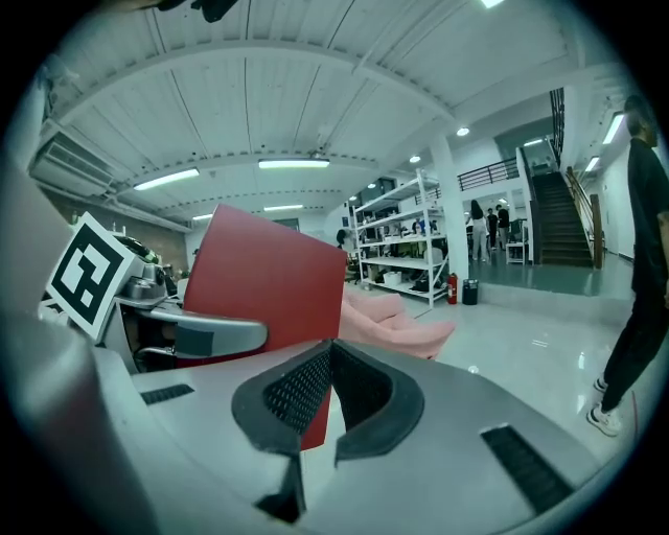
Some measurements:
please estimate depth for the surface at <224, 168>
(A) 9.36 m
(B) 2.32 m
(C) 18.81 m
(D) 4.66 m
B
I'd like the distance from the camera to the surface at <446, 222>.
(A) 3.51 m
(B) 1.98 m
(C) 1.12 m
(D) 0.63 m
B
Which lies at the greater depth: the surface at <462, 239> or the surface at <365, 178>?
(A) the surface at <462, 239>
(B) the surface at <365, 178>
B
